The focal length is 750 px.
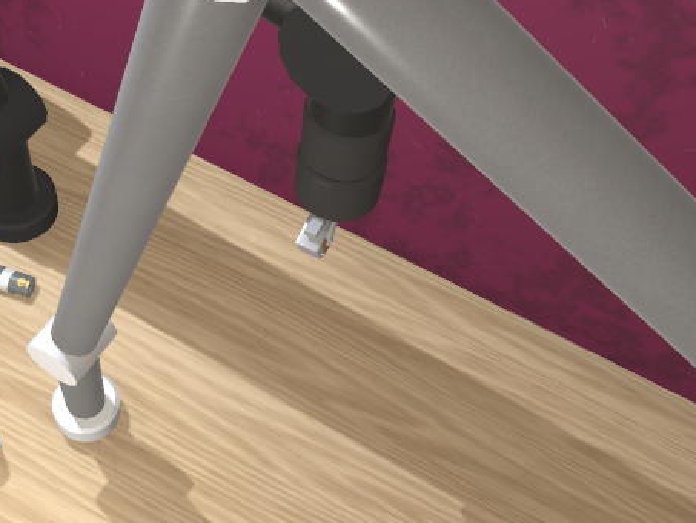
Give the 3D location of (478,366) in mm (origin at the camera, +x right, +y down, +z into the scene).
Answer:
(152, 125, 902)

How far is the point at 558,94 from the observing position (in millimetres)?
235

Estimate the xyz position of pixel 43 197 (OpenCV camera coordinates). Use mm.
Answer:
(-355, -75, 848)

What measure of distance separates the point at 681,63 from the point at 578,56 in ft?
0.25

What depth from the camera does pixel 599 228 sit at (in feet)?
0.82

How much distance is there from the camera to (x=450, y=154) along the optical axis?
79.5cm

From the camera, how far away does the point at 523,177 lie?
0.24m

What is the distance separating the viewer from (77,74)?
0.94 metres

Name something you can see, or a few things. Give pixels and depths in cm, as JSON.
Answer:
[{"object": "battery", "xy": [9, 280], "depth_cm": 79.5}]

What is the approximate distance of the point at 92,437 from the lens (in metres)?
0.74

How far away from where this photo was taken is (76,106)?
97.0 cm

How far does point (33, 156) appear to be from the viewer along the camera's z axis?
3.002 ft
